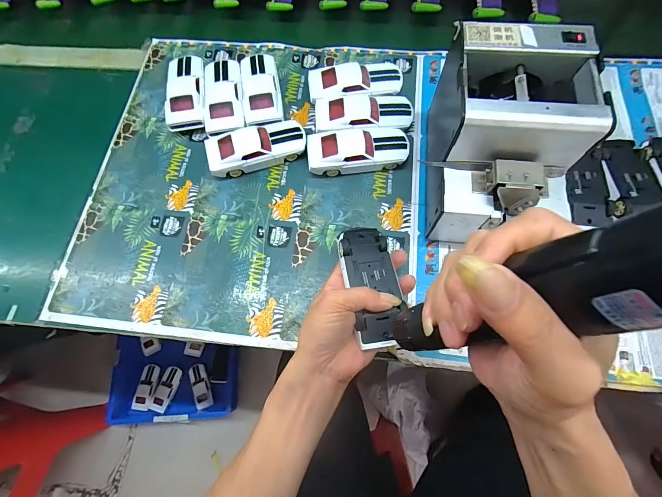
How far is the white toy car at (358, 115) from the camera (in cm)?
43.6
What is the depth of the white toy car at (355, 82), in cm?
45.5
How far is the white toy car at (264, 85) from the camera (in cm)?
46.2
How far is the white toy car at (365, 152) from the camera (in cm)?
41.8
